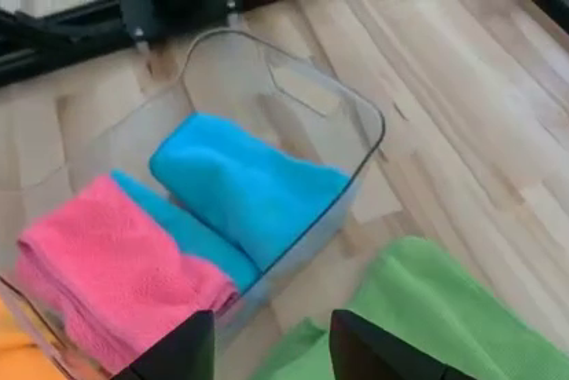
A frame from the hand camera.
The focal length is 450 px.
Q: How do I reposition the tool tip sideways and up or down so it's aimed at the green towel seen at (447, 331)?
A: right 5.5 inches, then down 4.3 inches
Q: depth from camera for the green towel seen at (447, 331)
A: 12.4 inches
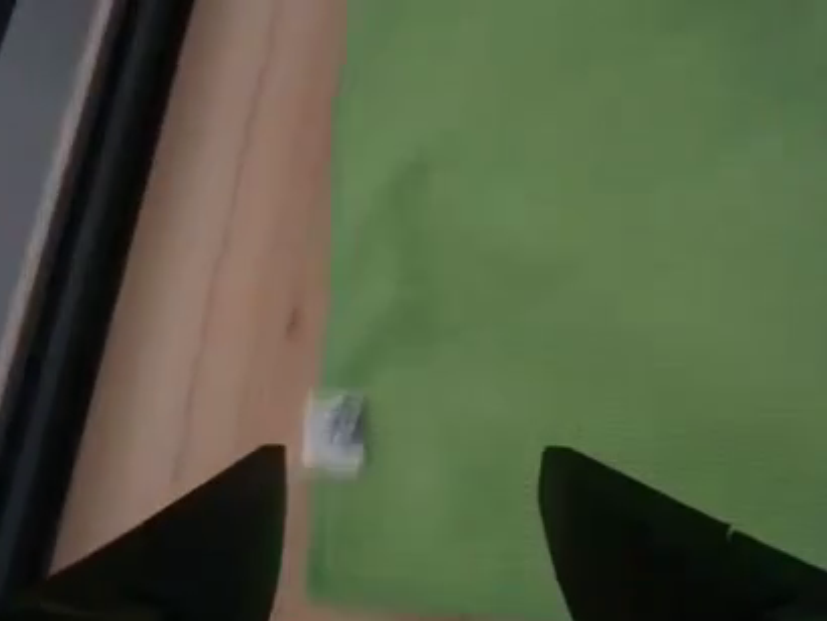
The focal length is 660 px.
Q: depth from camera for the small white label seen at (335, 432)
A: 7.5 inches
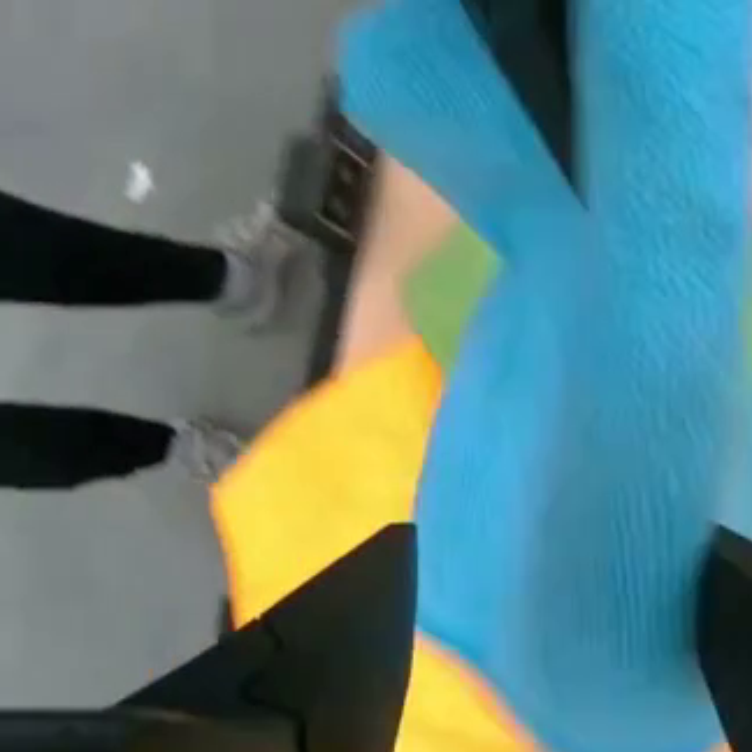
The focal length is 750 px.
Q: depth from camera for the blue towel seen at (599, 398)
A: 4.0 inches
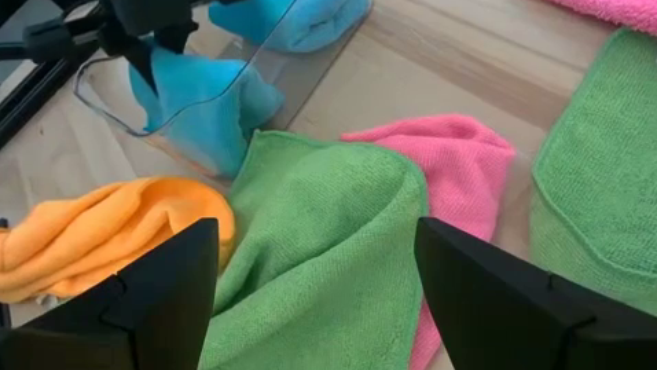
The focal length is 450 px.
Q: depth from camera for the small pink towel seen at (451, 162)
A: 10.4 inches
